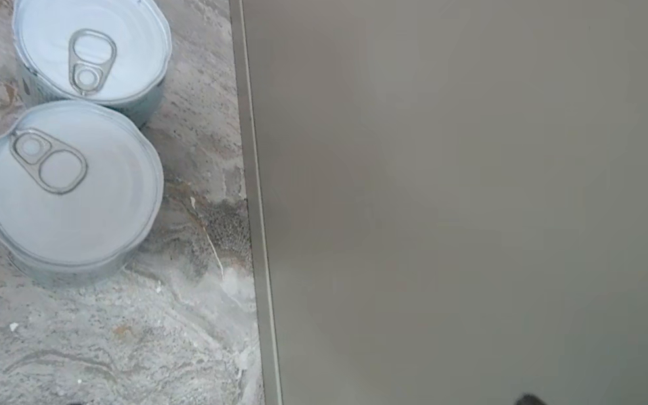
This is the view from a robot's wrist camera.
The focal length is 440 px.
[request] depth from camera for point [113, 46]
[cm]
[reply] About 21.7cm from the camera.
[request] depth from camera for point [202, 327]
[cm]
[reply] About 26.3cm from the camera.
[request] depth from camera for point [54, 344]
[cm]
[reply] About 22.5cm from the camera.
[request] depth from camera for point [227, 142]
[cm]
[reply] About 30.1cm from the camera.
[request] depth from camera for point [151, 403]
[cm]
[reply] About 24.0cm from the camera.
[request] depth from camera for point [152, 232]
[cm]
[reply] About 26.3cm from the camera.
